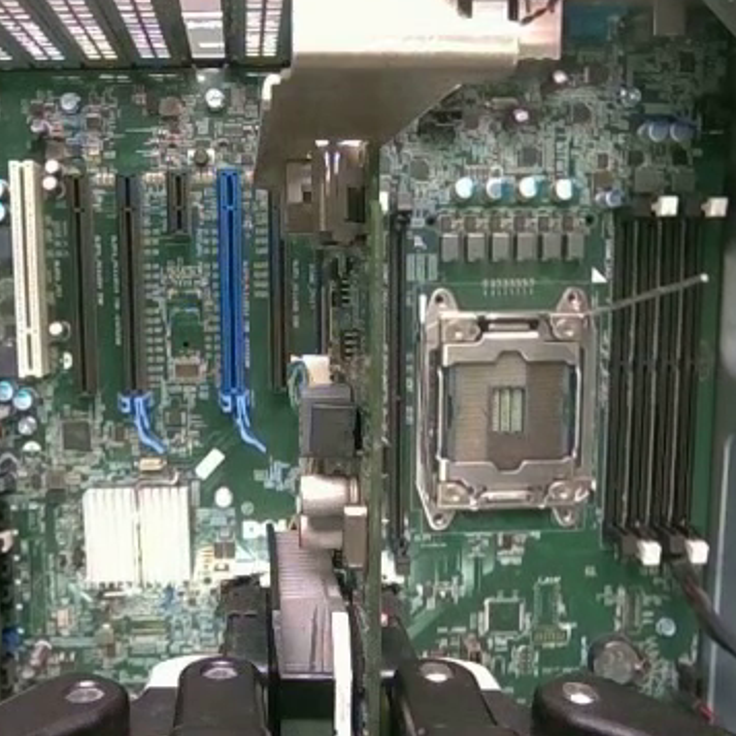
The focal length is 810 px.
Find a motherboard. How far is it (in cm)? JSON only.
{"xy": [149, 312], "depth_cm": 33.7}
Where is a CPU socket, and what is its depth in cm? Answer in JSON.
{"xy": [506, 390], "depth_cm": 34.2}
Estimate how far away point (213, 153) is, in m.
0.331
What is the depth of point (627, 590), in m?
0.355
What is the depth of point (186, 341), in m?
0.338
